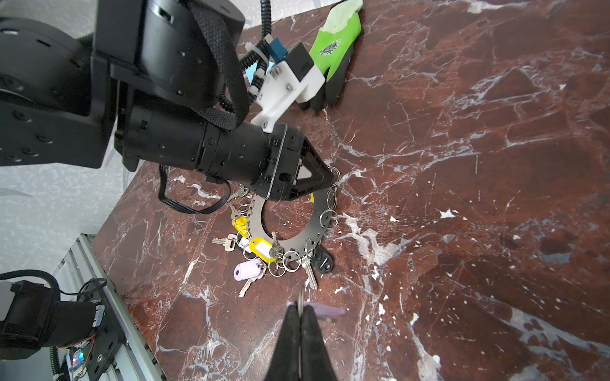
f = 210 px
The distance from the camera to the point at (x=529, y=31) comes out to 25.3 cm.
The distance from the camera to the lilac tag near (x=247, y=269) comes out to 29.6 cm.
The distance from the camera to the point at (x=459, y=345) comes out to 17.5 cm.
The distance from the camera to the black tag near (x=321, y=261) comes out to 25.3 cm.
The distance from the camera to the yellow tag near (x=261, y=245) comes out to 28.9 cm.
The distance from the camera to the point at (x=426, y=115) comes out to 27.0 cm.
